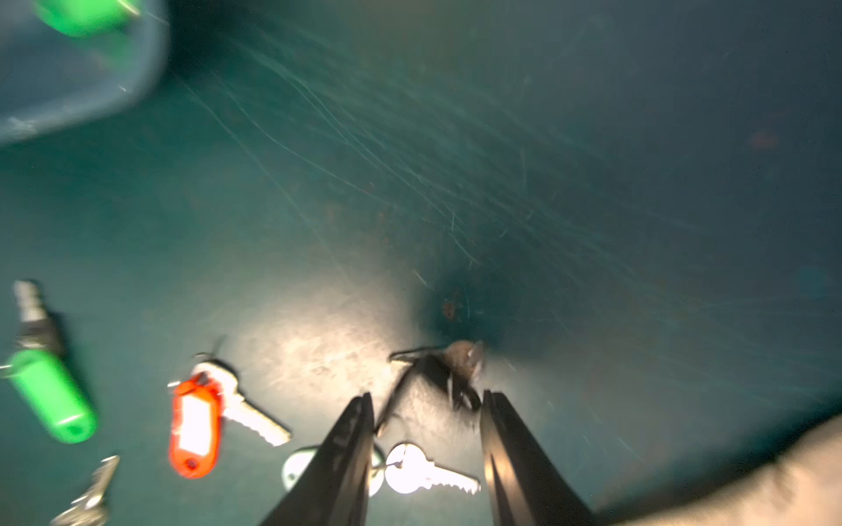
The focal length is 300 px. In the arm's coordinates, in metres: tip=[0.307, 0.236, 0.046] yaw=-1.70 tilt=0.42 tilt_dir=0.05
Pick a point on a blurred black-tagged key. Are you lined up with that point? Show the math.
Blurred black-tagged key: pixel (448, 371)
Going straight down, the gripper lands at: (436, 380)
Gap right in the picture ≈ 0.005 m
Gap up in the picture ≈ 0.003 m
Picture right, in the arm's axes = (cos(yaw), sin(yaw)) = (cos(-1.70), sin(-1.70)) = (-0.129, -0.992)
Picture up, in the arm's axes = (-sin(yaw), cos(yaw)) = (0.992, -0.129)
Move = gap right * picture right + gap up * picture up = 0.005 * (-0.129, -0.992) + 0.003 * (0.992, -0.129) = (0.002, -0.005) m
New position = tip + move = (0.307, 0.236) + (0.002, -0.005) = (0.309, 0.231) m
Length of the move = sqrt(0.002^2 + (-0.005)^2) = 0.005 m
Lined up (within 0.02 m)? 0.005 < 0.02, so yes
